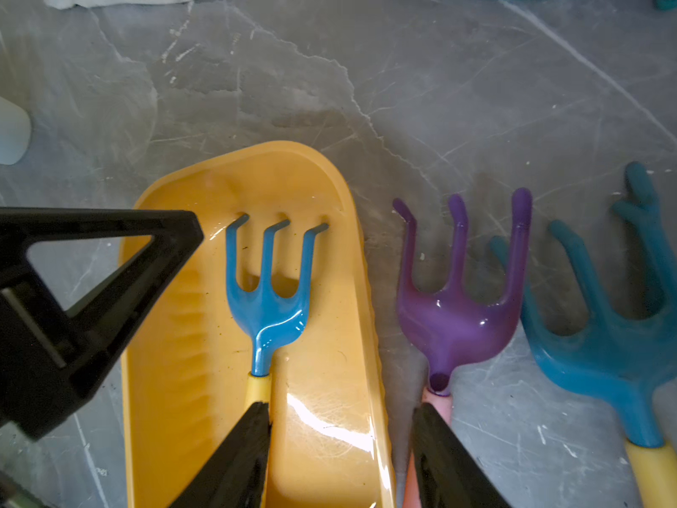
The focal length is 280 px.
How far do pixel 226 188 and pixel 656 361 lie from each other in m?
0.26

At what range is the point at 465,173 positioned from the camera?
7.51 inches

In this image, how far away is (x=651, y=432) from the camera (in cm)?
14.0

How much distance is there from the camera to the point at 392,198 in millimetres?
204

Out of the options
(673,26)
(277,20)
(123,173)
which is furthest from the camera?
(123,173)

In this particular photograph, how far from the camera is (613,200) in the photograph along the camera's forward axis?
166 millimetres

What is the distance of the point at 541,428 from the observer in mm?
169

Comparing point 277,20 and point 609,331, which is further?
point 277,20

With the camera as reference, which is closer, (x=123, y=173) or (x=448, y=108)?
(x=448, y=108)

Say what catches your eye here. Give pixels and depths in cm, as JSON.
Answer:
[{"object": "purple rake", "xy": [458, 321], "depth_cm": 16.9}]

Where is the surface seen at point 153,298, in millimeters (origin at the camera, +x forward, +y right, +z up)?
(127, -83, -19)

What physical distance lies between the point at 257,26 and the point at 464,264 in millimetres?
255

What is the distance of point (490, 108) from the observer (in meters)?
0.19

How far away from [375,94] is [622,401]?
22.4 cm

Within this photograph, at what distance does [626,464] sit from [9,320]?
0.28 meters

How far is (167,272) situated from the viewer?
135 millimetres

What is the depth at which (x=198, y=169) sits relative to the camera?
17.6 centimetres

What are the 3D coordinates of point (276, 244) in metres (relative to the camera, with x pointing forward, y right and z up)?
(0.226, -0.049, 0.007)
